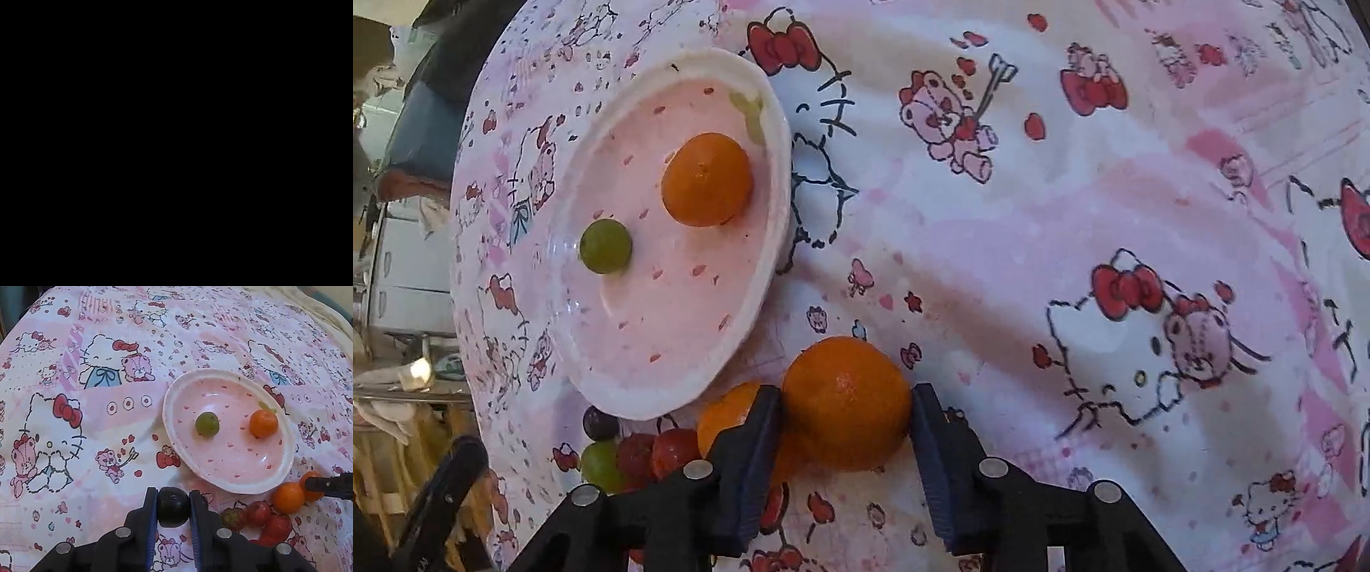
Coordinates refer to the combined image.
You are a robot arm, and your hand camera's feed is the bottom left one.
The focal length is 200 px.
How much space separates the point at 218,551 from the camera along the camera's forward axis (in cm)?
6.8

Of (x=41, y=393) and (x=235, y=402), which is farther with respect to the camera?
(x=235, y=402)

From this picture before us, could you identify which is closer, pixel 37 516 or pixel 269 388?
pixel 37 516

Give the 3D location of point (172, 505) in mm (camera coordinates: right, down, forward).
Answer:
(-2, 43, 105)

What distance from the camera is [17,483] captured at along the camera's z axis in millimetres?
156

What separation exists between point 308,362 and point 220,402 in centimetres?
34.7

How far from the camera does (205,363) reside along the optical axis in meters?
0.32

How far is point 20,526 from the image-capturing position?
126mm

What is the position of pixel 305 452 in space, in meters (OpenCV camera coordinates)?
(0.204, 0.033, 0.263)

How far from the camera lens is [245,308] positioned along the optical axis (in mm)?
514

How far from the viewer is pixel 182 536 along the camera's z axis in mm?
180

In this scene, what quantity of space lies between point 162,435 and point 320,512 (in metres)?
0.26

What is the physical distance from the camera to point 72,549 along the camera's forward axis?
0.06 metres

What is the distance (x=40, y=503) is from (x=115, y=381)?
0.18m

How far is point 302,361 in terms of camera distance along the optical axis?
420mm

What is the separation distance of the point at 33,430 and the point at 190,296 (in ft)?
1.79

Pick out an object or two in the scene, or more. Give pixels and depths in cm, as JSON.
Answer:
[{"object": "green grape", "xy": [207, 424], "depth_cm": 24.4}, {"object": "pink plate", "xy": [235, 477], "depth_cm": 23.2}, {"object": "small orange", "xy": [263, 423], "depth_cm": 25.8}, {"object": "cloth", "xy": [75, 464], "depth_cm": 19.5}, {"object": "dark grape", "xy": [173, 507], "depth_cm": 10.4}]

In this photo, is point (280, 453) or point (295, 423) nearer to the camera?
point (280, 453)
